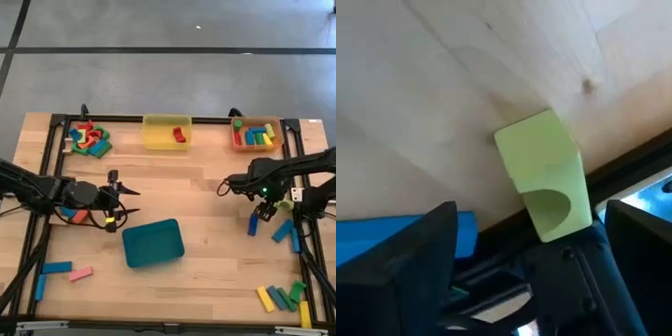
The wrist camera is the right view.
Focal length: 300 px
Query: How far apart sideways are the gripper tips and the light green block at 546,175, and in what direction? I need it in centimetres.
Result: 0.7 to the right
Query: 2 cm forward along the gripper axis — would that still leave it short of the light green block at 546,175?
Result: No
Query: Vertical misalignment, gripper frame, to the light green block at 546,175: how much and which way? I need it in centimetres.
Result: 1.3 up
